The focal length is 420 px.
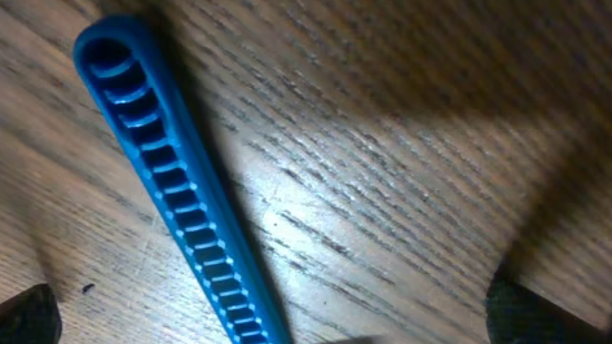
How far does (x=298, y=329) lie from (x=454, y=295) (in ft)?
0.13

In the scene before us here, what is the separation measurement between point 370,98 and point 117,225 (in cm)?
5.8

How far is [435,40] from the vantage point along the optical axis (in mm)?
70

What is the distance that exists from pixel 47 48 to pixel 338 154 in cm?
5.5

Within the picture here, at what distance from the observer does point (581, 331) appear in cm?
7.6

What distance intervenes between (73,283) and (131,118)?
0.179 ft

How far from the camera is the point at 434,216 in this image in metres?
0.09

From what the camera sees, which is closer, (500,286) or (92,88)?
(92,88)

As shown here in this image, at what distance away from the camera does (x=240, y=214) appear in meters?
0.09

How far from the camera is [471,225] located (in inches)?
3.68

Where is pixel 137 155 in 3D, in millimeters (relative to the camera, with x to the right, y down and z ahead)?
(-27, -3, 66)

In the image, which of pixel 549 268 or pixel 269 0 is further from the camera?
pixel 549 268

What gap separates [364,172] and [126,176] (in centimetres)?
4.7

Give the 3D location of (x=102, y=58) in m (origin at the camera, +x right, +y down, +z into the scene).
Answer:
(-0.030, -0.017, 0.058)

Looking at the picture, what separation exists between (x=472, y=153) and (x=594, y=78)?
23 millimetres

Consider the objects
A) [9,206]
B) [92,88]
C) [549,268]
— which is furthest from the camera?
[549,268]

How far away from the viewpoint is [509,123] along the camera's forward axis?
0.262 feet

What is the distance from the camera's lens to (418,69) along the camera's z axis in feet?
0.24

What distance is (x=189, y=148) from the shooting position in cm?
6.7

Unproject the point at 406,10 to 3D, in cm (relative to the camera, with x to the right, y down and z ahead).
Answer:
(1.6, -2.5, 6.7)

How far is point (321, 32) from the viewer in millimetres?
69

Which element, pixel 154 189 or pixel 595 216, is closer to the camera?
pixel 154 189

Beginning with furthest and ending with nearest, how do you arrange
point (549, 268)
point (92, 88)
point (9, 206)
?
point (549, 268) > point (9, 206) > point (92, 88)
